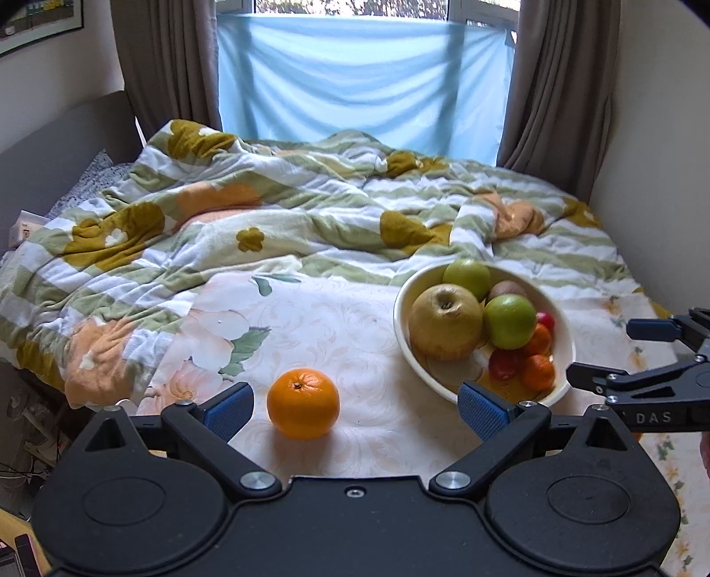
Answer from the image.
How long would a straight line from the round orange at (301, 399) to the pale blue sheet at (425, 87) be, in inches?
56.3 in.
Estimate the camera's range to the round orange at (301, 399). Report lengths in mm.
236 mm.
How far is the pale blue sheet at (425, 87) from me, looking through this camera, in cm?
117.3 cm.
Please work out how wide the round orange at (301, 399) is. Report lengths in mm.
56 mm.
